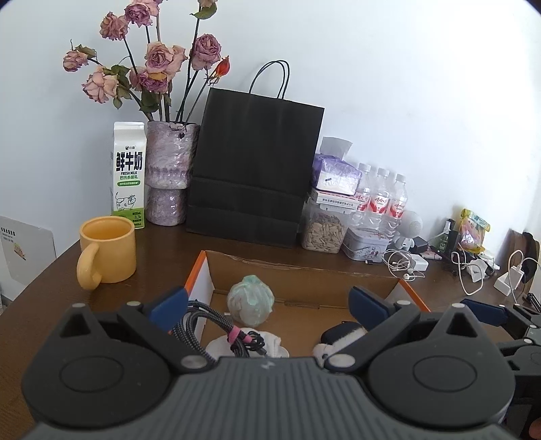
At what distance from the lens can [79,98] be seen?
20.33 inches

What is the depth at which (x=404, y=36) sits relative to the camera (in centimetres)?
50.2

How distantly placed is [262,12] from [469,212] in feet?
3.00

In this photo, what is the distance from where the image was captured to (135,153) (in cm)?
45.4

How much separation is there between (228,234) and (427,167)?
62.3 centimetres

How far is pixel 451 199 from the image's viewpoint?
699 millimetres

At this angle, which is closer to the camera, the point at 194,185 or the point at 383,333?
the point at 383,333

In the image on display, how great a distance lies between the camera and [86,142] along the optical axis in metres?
0.57

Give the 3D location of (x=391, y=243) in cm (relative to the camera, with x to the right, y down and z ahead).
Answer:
(37.4, 5.5, 70.6)

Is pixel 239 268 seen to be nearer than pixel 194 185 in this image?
Yes

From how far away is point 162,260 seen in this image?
43.0cm

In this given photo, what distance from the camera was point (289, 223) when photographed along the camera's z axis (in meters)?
0.57

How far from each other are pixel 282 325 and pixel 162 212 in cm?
38.3

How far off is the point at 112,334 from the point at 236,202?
48.5 centimetres

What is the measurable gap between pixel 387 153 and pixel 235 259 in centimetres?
53.6

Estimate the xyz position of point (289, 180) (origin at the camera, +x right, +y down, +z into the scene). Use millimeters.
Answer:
(45, -96, 538)

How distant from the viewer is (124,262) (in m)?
0.34

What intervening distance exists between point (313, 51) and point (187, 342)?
667 mm

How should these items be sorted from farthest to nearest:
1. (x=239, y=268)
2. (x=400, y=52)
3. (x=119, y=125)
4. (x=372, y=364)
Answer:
(x=400, y=52) → (x=119, y=125) → (x=239, y=268) → (x=372, y=364)

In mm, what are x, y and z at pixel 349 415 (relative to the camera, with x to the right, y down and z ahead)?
(17, 39, 39)

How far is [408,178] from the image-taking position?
0.67m

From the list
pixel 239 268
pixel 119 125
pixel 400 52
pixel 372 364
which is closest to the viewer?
pixel 372 364
